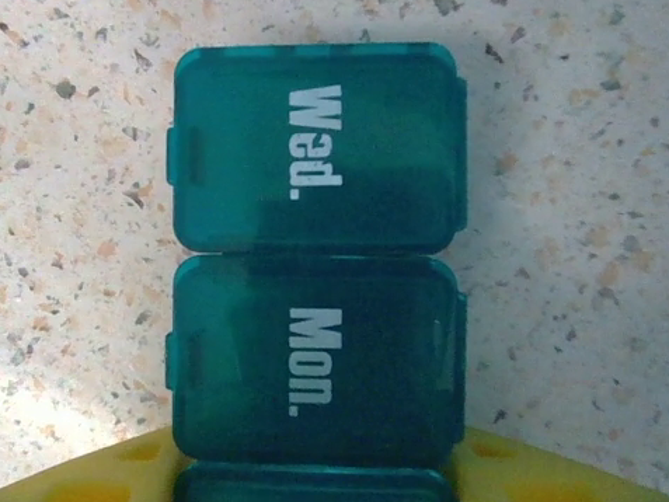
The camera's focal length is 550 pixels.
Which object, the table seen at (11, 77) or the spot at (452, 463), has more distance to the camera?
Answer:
The table seen at (11, 77).
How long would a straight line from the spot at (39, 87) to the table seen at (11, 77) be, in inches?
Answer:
0.2 in.
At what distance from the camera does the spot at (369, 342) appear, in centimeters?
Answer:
7.3 cm.
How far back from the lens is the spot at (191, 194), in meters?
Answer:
0.075 m.
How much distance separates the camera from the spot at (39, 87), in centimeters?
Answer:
9.9 cm.
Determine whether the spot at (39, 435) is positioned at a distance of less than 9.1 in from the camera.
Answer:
Yes.
